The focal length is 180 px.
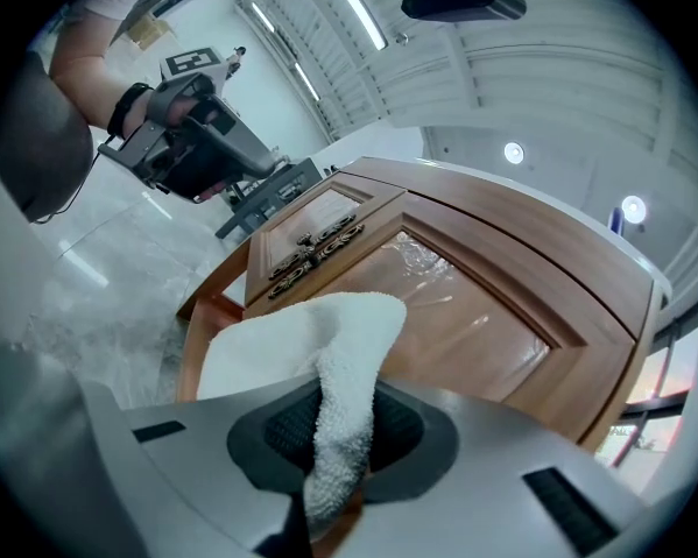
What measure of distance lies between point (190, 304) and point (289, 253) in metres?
0.471

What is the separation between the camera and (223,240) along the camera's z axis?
1055mm

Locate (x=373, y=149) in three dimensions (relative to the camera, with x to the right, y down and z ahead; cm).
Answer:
(48.3, -253.1, 300.9)

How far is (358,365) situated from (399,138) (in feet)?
14.188

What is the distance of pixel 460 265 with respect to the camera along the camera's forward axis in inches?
5.26

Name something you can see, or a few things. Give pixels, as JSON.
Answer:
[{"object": "cloth", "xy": [318, 345]}]

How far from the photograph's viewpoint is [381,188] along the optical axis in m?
0.264

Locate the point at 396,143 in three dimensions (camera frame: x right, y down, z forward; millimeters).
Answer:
(1002, -2832, 3128)

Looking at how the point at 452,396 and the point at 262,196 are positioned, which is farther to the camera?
the point at 262,196

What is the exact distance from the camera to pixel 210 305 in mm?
463

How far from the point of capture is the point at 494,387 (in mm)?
77

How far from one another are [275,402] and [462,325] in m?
0.122

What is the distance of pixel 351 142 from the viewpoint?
8.967 ft

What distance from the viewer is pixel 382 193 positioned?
249mm

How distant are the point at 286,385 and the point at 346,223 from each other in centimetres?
20.6

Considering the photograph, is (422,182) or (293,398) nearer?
(293,398)

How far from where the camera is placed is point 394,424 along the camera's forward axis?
0.068 meters

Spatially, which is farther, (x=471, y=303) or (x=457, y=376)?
(x=471, y=303)
